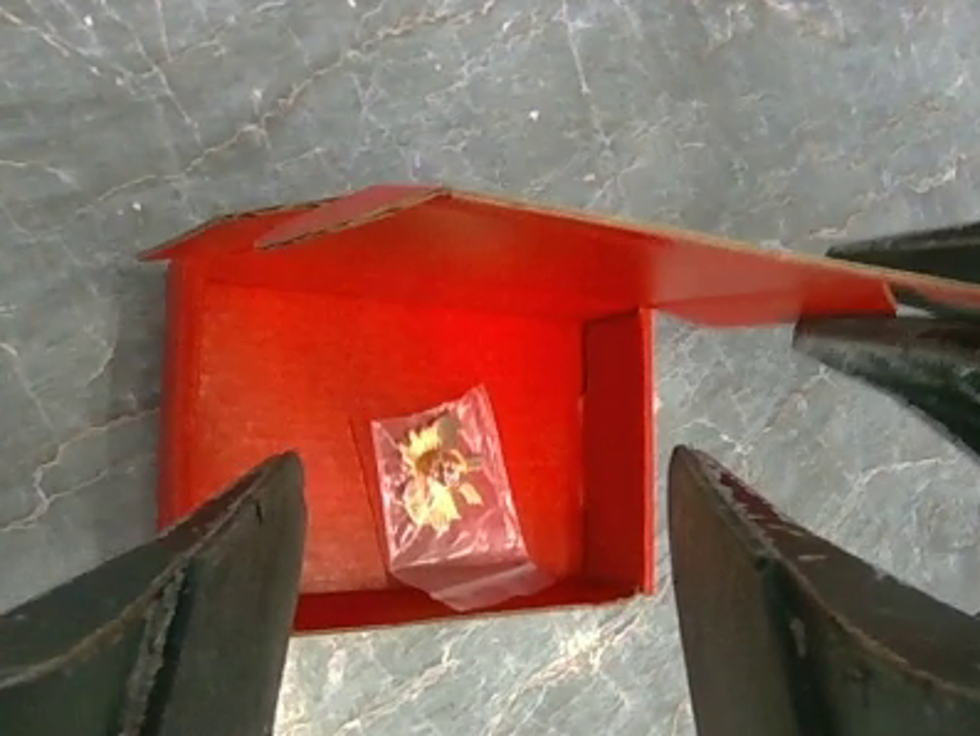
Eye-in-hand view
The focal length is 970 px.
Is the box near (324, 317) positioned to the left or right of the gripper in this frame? left
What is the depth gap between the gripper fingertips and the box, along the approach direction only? ~8.2 cm
